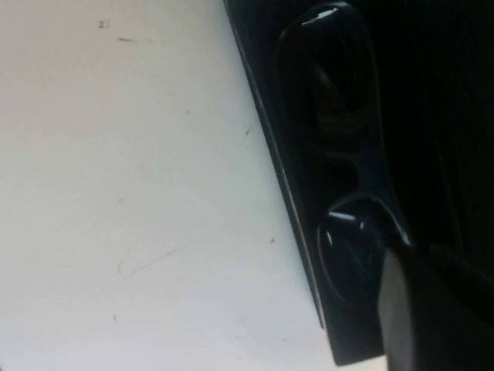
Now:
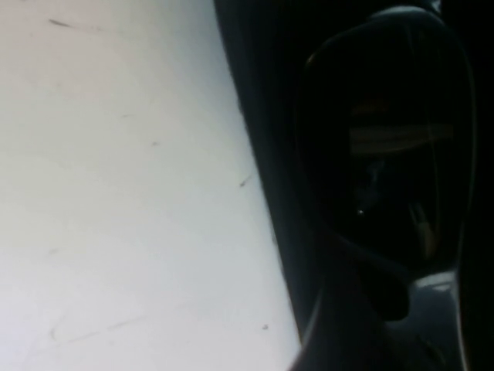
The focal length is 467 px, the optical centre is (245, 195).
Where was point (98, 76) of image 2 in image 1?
[149, 70]
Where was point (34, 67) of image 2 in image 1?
[109, 68]
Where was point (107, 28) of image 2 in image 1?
[155, 40]
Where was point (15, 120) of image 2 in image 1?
[96, 105]
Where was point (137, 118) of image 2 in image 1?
[175, 94]
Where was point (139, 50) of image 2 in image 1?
[175, 51]
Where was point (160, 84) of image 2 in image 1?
[188, 71]
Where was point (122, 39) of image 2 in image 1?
[164, 46]
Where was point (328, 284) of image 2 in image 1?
on the gripper
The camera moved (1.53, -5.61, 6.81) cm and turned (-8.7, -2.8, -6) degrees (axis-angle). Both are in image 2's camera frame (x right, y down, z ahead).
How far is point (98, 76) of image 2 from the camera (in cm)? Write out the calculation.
In image 1: (149, 70)
Lens distortion: small
Without the rotation = (149, 70) rotated by (8.7, 2.8, 6) degrees = (186, -17)
Disparity in y = -17 - 76 = -93 px
Pixels from centre = -17 - 195 = -212 px
Depth = (focal length * move down - pixels from centre * move ahead) / disparity = (467 * (-5.61) - (-212) * 6.81) / (-93) = (-2619.87 - (-1443.72)) / (-93) = -1176.15 / (-93) = 12.6 cm
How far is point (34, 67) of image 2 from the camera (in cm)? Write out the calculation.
In image 1: (109, 68)
Lens distortion: small
Without the rotation = (109, 68) rotated by (8.7, 2.8, 6) degrees = (145, -23)
Disparity in x = 145 - 34 = 111 px
Pixels from centre = 145 - 245 = -100 px
Depth = (focal length * move right - pixels from centre * move ahead) / disparity = (467 * 1.53 - (-100) * 6.81) / 111 = (714.51 - (-681)) / 111 = 1395.51 / 111 = 12.6 cm
